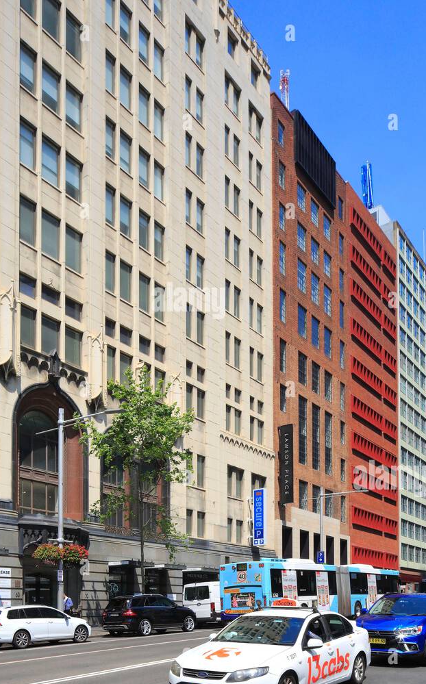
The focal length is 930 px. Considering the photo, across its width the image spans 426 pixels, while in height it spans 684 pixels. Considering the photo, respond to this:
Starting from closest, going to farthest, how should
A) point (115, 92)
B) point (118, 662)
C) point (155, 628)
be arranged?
1. point (118, 662)
2. point (155, 628)
3. point (115, 92)

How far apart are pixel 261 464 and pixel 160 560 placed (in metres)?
18.7

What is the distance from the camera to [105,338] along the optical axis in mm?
50114

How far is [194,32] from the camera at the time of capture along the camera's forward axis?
66521mm

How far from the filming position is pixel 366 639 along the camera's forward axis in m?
17.8

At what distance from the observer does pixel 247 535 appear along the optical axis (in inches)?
2699

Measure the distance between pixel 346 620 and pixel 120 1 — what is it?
46.8 metres

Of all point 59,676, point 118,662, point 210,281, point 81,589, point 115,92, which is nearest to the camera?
point 59,676

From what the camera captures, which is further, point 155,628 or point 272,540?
point 272,540

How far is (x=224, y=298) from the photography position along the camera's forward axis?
219 feet

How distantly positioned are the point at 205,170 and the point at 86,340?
21.8m

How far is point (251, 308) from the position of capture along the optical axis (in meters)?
72.5

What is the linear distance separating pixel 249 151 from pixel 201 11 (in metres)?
11.8

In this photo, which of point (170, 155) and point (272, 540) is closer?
point (170, 155)

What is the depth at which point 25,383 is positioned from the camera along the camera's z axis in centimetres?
4334

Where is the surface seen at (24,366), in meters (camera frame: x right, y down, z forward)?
(-8.79, 1.15, 43.42)

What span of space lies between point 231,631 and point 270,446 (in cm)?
5876

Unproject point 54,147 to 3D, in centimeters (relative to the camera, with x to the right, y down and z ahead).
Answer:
(-826, -1013, 4829)

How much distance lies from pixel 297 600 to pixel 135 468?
12.3 meters

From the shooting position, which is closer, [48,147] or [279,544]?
[48,147]

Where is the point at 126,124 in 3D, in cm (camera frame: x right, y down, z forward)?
(-514, -1288, 5510)

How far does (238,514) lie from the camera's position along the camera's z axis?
222 feet

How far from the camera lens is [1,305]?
136ft
